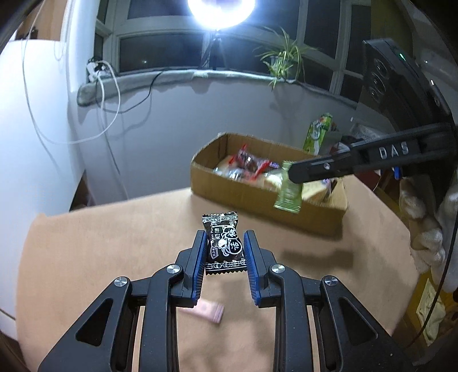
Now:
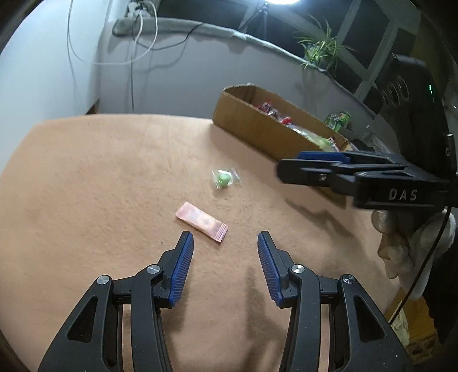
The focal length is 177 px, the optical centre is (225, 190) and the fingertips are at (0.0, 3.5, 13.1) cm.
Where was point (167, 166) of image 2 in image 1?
[159, 259]
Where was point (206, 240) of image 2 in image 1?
[206, 324]
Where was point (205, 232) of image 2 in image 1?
[204, 317]
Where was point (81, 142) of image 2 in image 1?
[79, 244]
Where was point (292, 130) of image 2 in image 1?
[269, 186]
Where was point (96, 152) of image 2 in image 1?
[95, 254]
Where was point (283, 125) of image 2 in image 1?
[259, 183]
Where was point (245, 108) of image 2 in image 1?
[217, 178]
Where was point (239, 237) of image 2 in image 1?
[236, 311]
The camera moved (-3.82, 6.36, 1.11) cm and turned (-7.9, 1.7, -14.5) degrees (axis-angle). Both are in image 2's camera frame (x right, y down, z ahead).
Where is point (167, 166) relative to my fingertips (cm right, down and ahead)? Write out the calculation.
Same point in image 1: (159, 259)
Lens distortion: too large to triangulate
Depth by eye ≈ 19.5 cm
Right of the camera ≈ -6.8 cm
Down from the camera ≈ -2.7 cm
Offset = (right, down, depth) - fingertips = (-6.8, -2.7, 19.5) - (0.0, 3.5, 13.1) = (-6.8, -6.2, 6.4) cm
Would closing now pinch that exact spot? no
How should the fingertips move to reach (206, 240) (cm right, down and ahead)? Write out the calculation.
Same point in image 1: (206, 324)
Lens distortion: too large to triangulate
Depth by eye ≈ 15.4 cm
Right of the camera ≈ -1.8 cm
Down from the camera ≈ 4.5 cm
Offset = (right, down, depth) - fingertips = (-1.8, 4.5, 15.4) - (0.0, 3.5, 13.1) = (-1.8, 1.0, 2.3) cm
Would closing now pinch that exact spot? no
